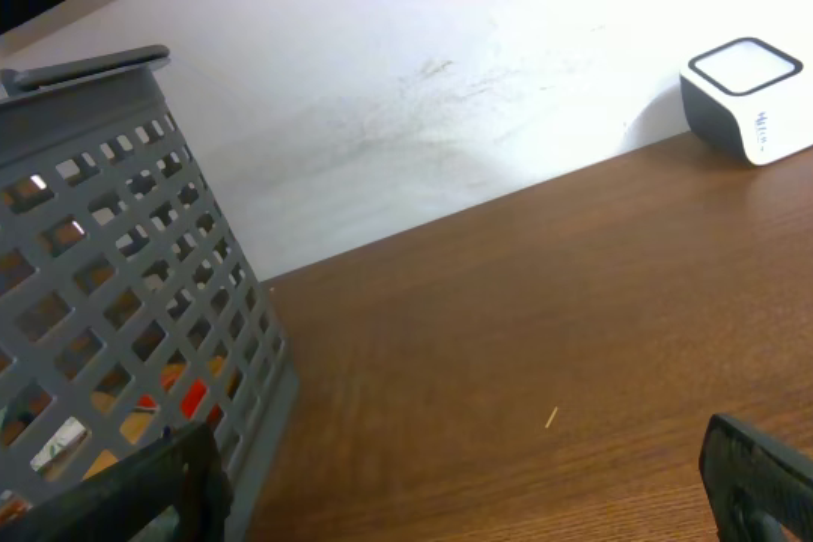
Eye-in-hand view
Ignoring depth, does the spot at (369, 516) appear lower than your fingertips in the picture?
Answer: Yes.
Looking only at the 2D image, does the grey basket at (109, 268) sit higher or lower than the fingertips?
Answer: Higher.
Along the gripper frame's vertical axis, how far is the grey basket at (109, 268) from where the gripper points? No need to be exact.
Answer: Down 41 mm.
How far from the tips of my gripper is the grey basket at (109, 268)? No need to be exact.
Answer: 254 mm.
